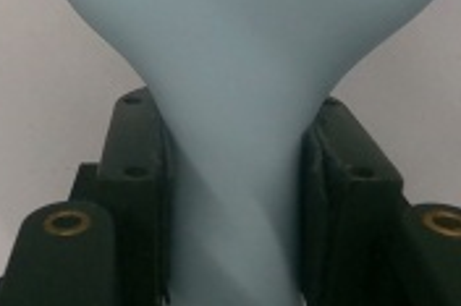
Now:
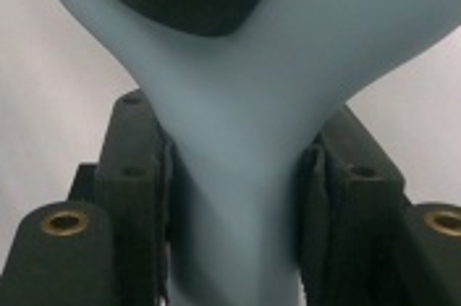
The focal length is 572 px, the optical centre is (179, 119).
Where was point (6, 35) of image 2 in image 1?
out of view
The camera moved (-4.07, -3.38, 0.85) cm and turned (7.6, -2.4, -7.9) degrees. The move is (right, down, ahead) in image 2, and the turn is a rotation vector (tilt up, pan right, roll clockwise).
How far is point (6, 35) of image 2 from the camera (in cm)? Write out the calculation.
In image 1: out of view, so can't triangulate
Depth by eye ~ 23.0 cm
